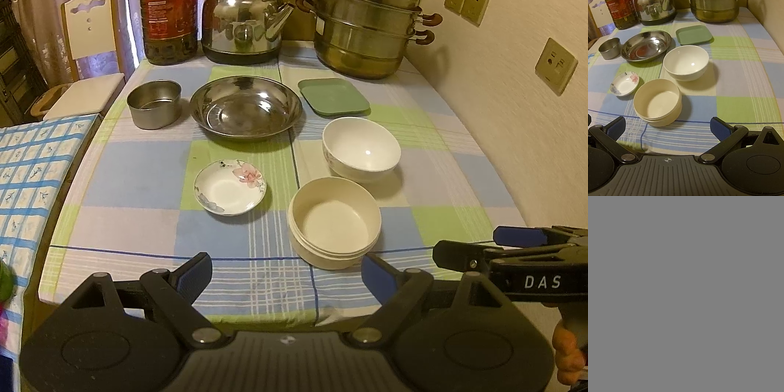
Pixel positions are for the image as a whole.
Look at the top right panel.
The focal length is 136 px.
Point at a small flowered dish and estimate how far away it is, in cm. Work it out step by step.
Pixel: (624, 83)
Opposite edges: (611, 92), (638, 75)
Apparent size = sqrt((638 - 611)^2 + (92 - 75)^2) = 32 px
Real size: about 10.5 cm
Distance = focal length * real size / apparent size = 136 * 10.5 / 32 = 44.6 cm
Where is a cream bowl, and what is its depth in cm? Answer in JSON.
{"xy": [657, 102], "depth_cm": 36.9}
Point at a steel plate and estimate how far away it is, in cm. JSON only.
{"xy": [646, 45], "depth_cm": 56.4}
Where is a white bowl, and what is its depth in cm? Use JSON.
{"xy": [686, 62], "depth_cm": 40.4}
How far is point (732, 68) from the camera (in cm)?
38.9
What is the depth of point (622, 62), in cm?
53.7
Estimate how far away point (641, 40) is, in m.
0.59
